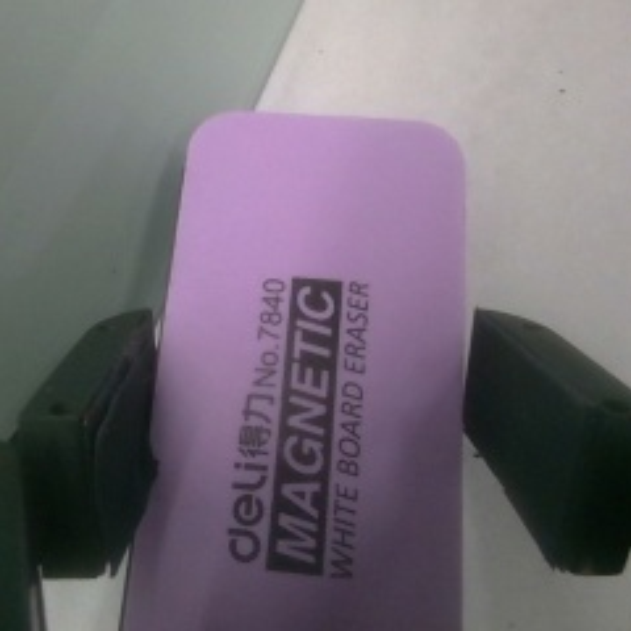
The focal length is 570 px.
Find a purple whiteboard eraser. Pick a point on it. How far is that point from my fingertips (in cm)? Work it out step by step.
Where the fingertips would meet: at (306, 353), depth ≈ 11.4 cm
Purple whiteboard eraser: at (301, 537), depth ≈ 7.8 cm
Ahead = object depth - fingertip depth = 7.8 - 11.4 = -3.6 cm
Right of the fingertips ≈ -0.4 cm
Down from the fingertips ≈ 2.3 cm
Straight-line distance = √(ahead² + right² + down²) = √((-3.6)² + (-0.4)² + 2.3²) = 4.3 cm
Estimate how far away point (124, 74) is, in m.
0.098
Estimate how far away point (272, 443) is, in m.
0.078
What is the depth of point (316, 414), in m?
0.084
